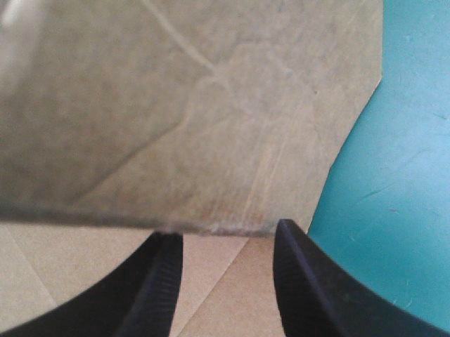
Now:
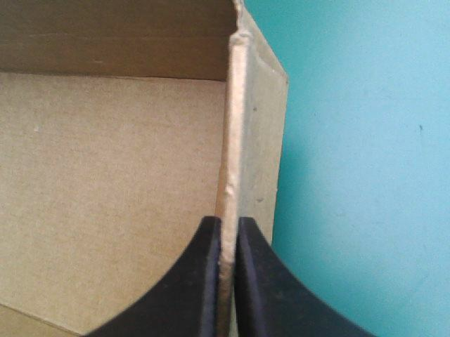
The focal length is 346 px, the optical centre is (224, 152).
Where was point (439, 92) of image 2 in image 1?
out of view
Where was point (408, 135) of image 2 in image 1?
out of view
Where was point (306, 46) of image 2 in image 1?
out of view
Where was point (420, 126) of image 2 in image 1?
out of view
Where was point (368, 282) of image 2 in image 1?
out of view
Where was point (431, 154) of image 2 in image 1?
out of view
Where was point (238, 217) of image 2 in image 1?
moved
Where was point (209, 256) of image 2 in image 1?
on the gripper
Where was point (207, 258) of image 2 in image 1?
on the gripper
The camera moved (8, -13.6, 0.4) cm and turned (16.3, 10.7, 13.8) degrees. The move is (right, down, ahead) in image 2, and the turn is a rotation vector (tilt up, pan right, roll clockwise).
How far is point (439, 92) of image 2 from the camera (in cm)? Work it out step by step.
Same point in image 1: out of view, so can't triangulate
Depth ≈ 21.1 cm
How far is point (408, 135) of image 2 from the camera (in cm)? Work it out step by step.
Same point in image 1: out of view, so can't triangulate
Depth ≈ 20.9 cm
